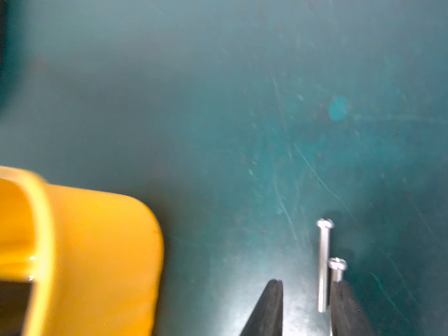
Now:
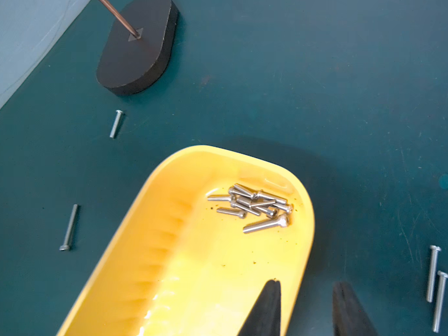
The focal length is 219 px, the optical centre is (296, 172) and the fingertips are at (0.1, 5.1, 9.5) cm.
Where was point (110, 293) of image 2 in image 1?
out of view
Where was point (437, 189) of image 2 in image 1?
[327, 125]
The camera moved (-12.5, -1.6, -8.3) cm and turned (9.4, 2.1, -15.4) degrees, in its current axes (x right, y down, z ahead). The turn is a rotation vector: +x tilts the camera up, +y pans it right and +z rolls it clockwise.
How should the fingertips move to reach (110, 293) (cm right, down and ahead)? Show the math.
Match in image 1: out of view, so can't triangulate
Depth by eye ≈ 20.0 cm
Right of the camera ≈ -17.0 cm
Down from the camera ≈ 10.3 cm
From the fingertips = (right, down, depth) − fingertips = (-17.0, 10.3, 20.0) − (0.1, 5.1, 9.5) = (-17.1, 5.2, 10.5) cm
Would closing now pinch that exact spot? no
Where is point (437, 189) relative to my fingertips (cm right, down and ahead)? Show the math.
Match in image 1: (327, 125)
Lens distortion: small
With the camera's turn undone = (327, 125) rotated by (-9.4, -2.1, 15.4) degrees = (325, 170)
Shift in x = 325 − 437 = -112 px
Pixels from centre = 325 − 296 = 29 px
Depth = (focal length × move right − pixels from centre × move ahead) ÷ shift = (219 × (-12.5) − 29 × (-8.3)) ÷ (-112) = (-2737.5 − (-240.7)) ÷ (-112) = -2496.8 ÷ (-112) = 22.3 cm
Right of the camera = (x − centre x) × depth ÷ focal length = (437 − 296) × 22.3 ÷ 219 = 14.4 cm
Down from the camera = (y − centre y) × depth ÷ focal length = (189 − 172) × 22.3 ÷ 219 = 1.7 cm
From the fingertips = (right, down, depth) − fingertips = (14.4, 1.7, 22.3) − (0.1, 5.1, 9.5) = (14.3, -3.4, 12.8) cm
Would closing now pinch that exact spot? no
